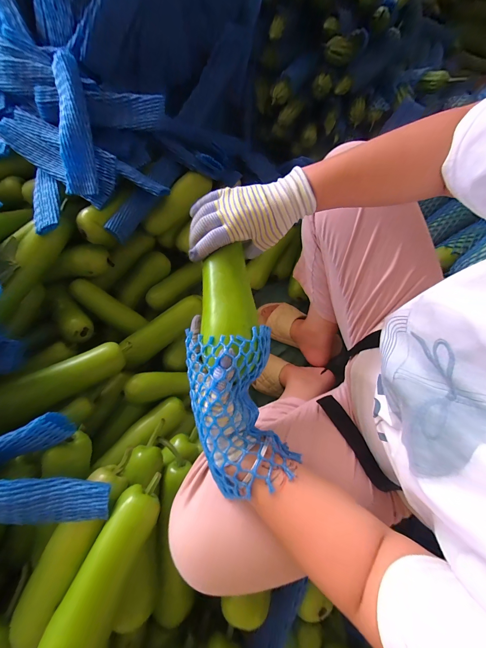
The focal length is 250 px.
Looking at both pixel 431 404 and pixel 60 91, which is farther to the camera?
pixel 60 91

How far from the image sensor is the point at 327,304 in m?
0.535

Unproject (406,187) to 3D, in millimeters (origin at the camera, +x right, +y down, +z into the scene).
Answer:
(195, -163, 304)

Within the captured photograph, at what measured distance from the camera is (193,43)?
0.517 m

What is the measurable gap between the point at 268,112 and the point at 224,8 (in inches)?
7.51

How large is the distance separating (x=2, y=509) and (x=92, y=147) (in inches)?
22.14

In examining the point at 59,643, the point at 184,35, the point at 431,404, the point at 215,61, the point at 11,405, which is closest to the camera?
the point at 431,404

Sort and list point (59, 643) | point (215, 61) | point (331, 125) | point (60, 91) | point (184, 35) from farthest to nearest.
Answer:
point (331, 125) → point (215, 61) → point (184, 35) → point (60, 91) → point (59, 643)

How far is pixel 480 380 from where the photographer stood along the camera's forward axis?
19.4 cm

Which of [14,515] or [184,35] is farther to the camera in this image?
[184,35]

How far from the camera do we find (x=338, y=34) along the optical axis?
1.763 ft

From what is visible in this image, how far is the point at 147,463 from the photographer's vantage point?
1.324 feet

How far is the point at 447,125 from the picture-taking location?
27.1 centimetres

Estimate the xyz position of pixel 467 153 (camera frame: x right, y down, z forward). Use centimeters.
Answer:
(21.3, -16.2, 24.2)

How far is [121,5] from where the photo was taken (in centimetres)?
46.2

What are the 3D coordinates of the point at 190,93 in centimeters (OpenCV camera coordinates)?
(-11.8, -52.3, 57.8)

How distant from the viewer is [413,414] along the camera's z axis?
226 mm

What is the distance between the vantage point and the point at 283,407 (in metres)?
0.466

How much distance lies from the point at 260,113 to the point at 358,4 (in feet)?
0.939

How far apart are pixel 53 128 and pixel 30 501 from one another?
2.058 feet

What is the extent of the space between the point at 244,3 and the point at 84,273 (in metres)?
0.636

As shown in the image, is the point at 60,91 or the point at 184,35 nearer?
the point at 60,91

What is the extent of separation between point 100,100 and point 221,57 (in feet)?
0.923
